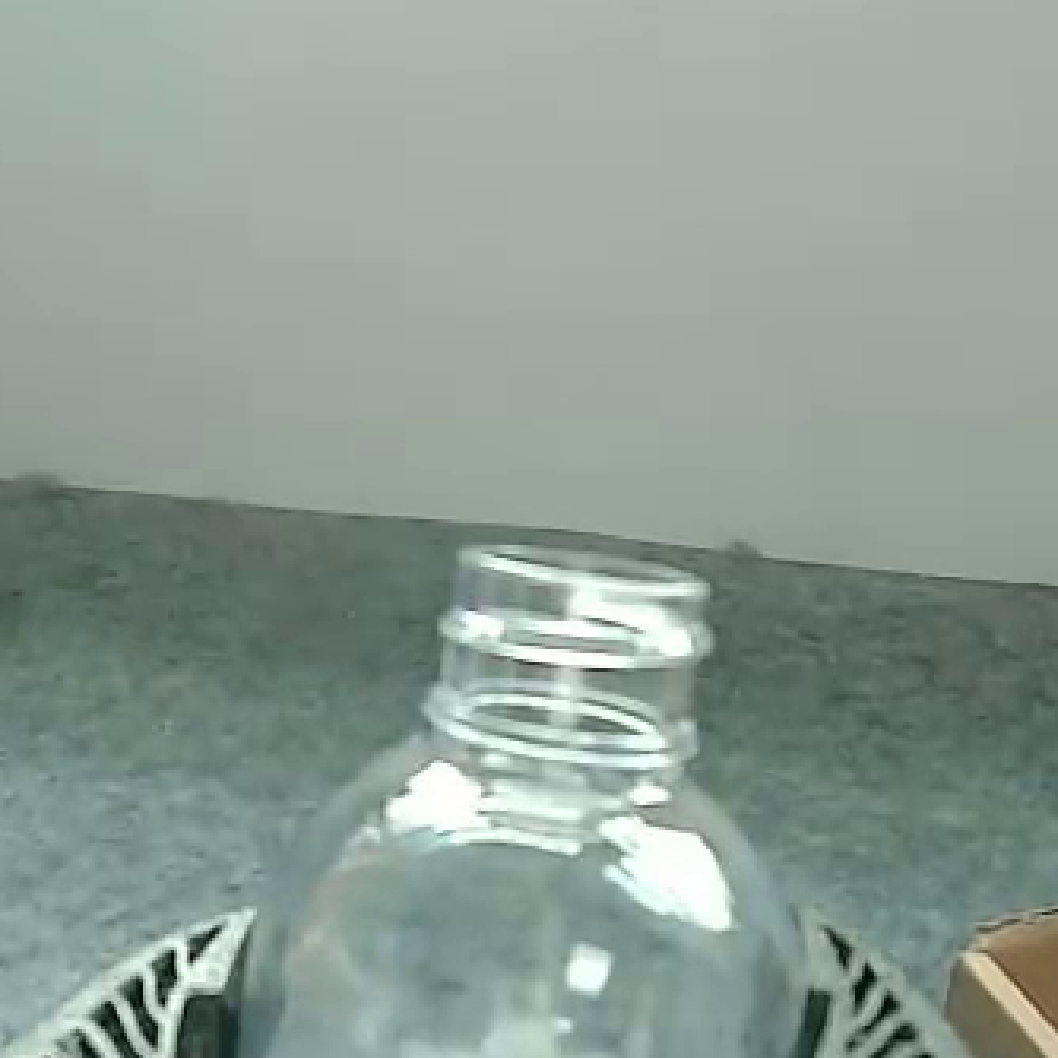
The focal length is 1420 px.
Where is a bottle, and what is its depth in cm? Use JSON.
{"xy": [533, 989], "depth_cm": 12.4}
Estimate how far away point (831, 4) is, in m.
0.386
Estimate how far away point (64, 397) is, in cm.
50.3
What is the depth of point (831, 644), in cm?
42.0
